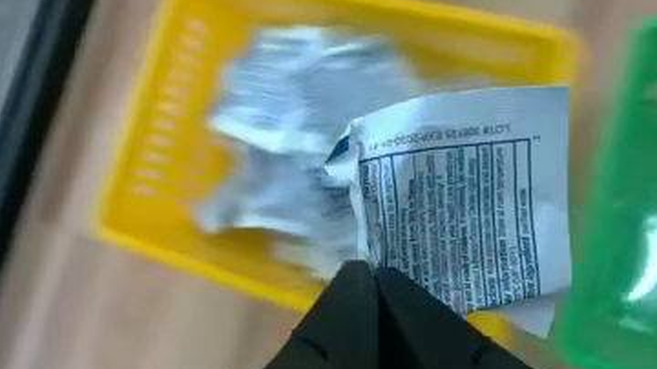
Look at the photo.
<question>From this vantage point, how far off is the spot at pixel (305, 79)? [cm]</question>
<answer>Its depth is about 23.1 centimeters.</answer>
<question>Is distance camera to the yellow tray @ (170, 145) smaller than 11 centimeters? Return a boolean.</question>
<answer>False</answer>
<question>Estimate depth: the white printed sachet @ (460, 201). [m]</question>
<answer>Close to 0.125 meters.</answer>
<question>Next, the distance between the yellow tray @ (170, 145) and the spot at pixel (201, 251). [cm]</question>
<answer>About 5.0 centimeters.</answer>
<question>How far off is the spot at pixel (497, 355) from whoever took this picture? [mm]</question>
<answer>That's 72 millimeters.</answer>
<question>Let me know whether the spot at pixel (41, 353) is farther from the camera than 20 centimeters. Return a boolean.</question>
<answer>True</answer>
